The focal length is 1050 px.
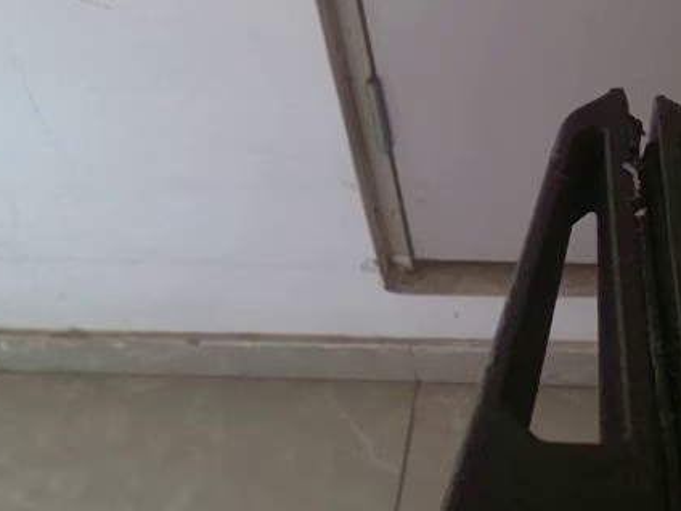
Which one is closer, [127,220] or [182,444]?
[127,220]

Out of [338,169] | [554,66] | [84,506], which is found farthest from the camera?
[84,506]

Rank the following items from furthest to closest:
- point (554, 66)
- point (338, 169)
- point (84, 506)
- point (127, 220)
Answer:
point (84, 506) → point (127, 220) → point (338, 169) → point (554, 66)

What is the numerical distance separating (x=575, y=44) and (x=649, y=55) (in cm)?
7.5

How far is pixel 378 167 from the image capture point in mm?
1202

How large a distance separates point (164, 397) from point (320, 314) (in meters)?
0.267

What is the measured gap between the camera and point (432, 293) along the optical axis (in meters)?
1.310

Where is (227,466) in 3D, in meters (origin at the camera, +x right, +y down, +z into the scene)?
(-0.135, 0.267, 1.424)

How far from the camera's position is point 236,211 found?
1261 millimetres

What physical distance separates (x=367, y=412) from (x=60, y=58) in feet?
1.969

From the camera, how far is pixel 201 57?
108.8 centimetres

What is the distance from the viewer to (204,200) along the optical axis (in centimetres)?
125.6

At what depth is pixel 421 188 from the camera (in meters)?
1.217

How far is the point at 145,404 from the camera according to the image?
4.966 feet

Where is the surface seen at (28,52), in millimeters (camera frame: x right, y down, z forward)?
(-309, -211, 1134)

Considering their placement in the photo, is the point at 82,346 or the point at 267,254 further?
the point at 82,346

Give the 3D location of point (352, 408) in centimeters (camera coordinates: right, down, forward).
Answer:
(2.4, 20.1, 143.9)

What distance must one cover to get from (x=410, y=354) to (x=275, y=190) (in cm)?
32.1

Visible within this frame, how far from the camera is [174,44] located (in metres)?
1.080

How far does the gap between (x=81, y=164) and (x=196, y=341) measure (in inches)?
12.67

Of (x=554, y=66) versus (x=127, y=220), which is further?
(x=127, y=220)

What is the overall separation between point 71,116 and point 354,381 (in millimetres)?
519

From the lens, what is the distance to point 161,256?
4.437 ft
